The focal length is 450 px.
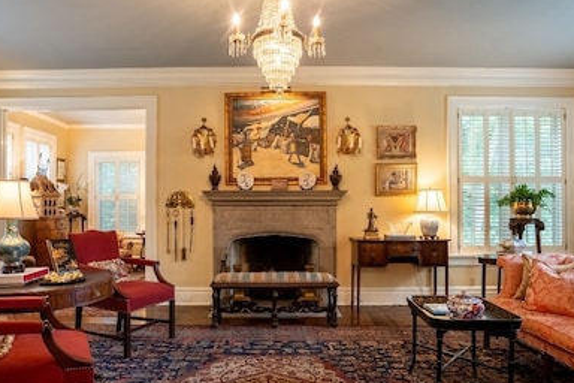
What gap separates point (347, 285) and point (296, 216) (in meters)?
1.08

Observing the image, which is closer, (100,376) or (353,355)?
(100,376)

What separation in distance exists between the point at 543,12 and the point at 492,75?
166 cm

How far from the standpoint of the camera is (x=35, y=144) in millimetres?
7511

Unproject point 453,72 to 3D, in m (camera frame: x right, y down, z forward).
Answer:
(2.03, -1.44, 5.85)

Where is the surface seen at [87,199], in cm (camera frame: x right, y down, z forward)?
(-399, 17, 868)

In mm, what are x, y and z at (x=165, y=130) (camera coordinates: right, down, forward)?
(-1547, -750, 5631)

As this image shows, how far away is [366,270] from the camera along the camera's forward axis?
5.67 meters

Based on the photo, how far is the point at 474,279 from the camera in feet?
19.0

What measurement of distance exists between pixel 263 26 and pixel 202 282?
343 cm

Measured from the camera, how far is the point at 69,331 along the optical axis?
2305 mm

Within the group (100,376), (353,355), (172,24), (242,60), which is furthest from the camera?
(242,60)

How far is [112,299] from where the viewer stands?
3469 millimetres

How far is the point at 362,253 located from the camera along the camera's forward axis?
5187mm

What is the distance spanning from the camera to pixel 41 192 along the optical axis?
6.99 metres

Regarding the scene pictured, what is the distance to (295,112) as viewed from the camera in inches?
224

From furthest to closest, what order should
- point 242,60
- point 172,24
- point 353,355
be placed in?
point 242,60
point 172,24
point 353,355

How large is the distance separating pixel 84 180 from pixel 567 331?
828 centimetres

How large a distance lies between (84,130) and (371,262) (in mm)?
6475

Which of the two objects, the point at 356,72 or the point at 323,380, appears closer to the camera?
the point at 323,380

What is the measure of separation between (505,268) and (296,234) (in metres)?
2.41

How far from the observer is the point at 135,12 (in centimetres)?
399
